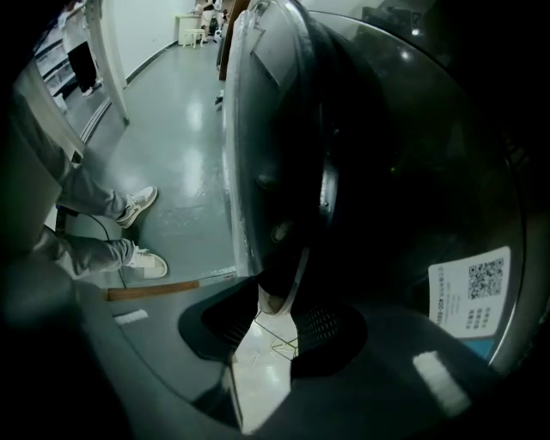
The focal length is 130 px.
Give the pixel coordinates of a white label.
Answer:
[473,296]

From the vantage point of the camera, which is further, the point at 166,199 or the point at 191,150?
the point at 191,150

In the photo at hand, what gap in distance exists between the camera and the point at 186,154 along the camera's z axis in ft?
2.16

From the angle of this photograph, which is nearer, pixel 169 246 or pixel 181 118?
pixel 169 246

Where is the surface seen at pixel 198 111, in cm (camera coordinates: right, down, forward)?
(-61.7, -81.8, 77.8)

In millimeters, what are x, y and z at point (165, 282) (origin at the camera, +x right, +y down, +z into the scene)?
(-496, 306, 434)

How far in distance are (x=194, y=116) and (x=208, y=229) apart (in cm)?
88.7

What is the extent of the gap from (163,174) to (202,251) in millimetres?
491

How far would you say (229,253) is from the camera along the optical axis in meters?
0.59

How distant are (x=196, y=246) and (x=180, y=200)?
9.95 inches

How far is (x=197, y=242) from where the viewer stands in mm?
550

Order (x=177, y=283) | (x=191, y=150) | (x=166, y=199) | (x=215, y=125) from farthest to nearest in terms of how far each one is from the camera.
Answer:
(x=215, y=125) → (x=191, y=150) → (x=166, y=199) → (x=177, y=283)

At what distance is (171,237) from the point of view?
1.671 feet

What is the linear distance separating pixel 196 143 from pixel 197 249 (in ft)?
2.19

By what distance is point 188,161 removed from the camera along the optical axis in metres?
0.65

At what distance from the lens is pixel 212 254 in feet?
1.84

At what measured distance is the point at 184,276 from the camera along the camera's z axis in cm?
48.6

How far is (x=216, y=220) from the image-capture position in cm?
61.4
